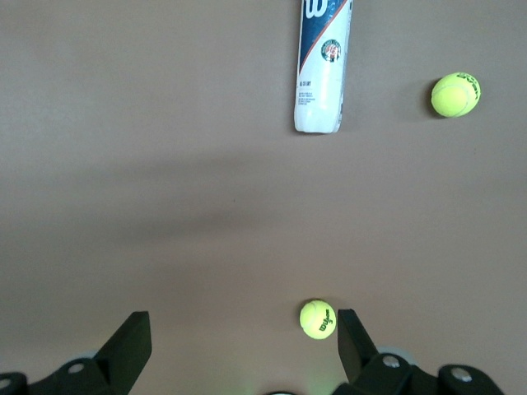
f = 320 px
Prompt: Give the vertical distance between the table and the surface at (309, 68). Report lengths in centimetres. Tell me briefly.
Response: Measured up from the table, the surface at (309, 68) is at 6.4 cm.

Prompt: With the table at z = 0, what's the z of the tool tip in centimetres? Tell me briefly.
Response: The fingertips are 41.6 cm off the table.

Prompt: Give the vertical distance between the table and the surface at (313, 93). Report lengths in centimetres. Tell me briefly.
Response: Relative to the table, the height of the surface at (313, 93) is 6.7 cm.

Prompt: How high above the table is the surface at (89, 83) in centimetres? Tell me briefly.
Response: Measured up from the table, the surface at (89, 83) is at 0.0 cm.

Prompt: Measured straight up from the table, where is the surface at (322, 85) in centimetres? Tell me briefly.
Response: Measured up from the table, the surface at (322, 85) is at 7.0 cm.

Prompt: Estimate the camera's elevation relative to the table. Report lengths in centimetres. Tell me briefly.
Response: The lens's height over the table is 55.9 cm.

